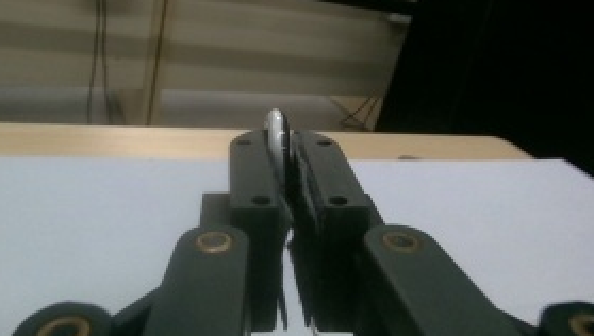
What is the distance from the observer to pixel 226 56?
5.108ft

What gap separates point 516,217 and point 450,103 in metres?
1.102

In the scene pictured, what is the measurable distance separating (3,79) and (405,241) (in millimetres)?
1454

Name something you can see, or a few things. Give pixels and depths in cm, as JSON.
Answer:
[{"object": "dark curtain", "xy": [552, 45], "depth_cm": 135.8}, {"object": "pale sheet", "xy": [52, 213], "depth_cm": 32.1}]

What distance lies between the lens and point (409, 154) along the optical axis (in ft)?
2.087

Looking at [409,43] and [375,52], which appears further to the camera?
[375,52]

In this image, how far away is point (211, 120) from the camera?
62.82 inches

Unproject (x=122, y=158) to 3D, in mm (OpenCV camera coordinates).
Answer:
(-159, -8, 404)

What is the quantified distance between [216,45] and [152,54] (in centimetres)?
22.5

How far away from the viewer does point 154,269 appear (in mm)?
309

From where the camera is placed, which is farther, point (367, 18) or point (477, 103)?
point (367, 18)

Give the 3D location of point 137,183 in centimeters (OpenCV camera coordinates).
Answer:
(-13.5, 1.4, 38.0)

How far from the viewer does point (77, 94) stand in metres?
1.491

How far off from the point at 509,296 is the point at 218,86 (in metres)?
1.348

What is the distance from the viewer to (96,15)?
4.106ft

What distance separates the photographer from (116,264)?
11.89 inches

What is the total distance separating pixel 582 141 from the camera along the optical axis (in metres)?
1.307

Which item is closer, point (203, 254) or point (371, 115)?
point (203, 254)
